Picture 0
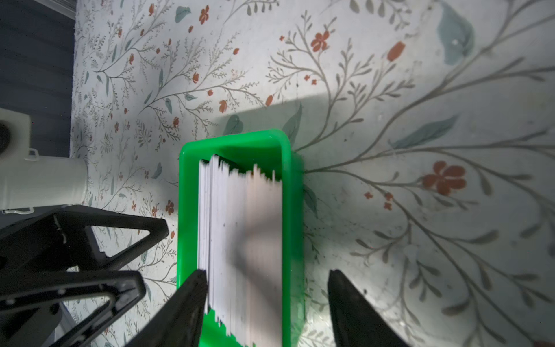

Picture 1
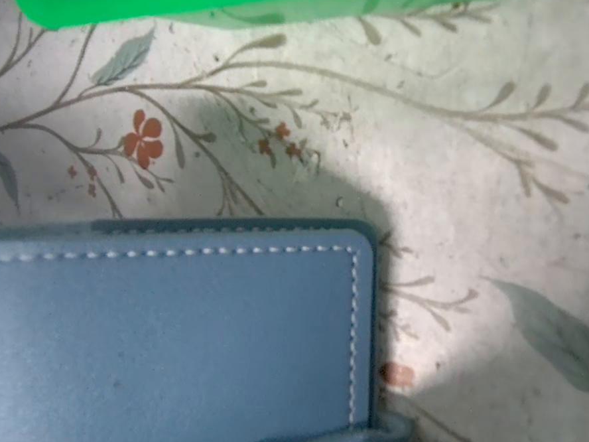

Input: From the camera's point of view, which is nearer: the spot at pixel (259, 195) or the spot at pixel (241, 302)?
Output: Should be the spot at pixel (241, 302).
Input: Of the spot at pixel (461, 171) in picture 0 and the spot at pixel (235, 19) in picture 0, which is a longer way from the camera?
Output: My answer is the spot at pixel (235, 19) in picture 0.
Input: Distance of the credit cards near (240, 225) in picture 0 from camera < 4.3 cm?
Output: no
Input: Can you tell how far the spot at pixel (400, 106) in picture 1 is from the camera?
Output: Approximately 9.1 cm.
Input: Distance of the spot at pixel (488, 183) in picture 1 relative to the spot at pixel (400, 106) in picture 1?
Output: That's roughly 2.4 cm.
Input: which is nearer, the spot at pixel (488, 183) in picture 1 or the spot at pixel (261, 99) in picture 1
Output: I'd say the spot at pixel (488, 183) in picture 1.
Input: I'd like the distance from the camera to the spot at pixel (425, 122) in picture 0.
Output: I'd say 10.0 cm.
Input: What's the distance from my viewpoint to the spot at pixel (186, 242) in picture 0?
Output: I'd say 14.7 cm.
